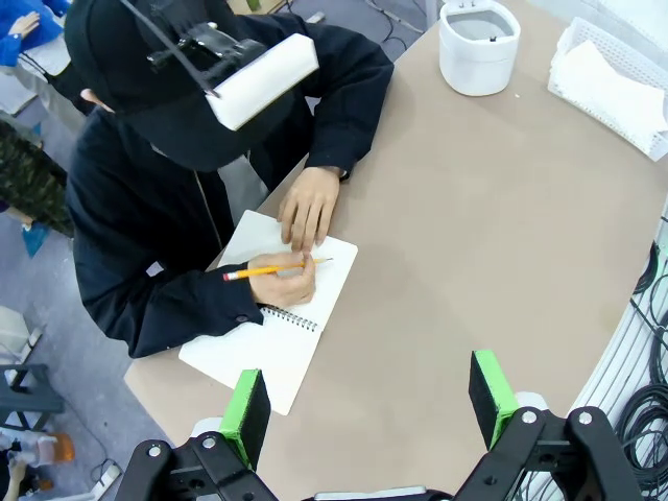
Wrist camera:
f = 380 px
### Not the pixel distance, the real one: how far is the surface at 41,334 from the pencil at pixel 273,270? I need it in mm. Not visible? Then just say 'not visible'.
My estimate is 1960 mm.

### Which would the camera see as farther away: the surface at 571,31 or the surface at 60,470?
The surface at 60,470 is more distant.

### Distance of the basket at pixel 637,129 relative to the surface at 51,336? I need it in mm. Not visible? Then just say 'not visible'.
My estimate is 2500 mm.

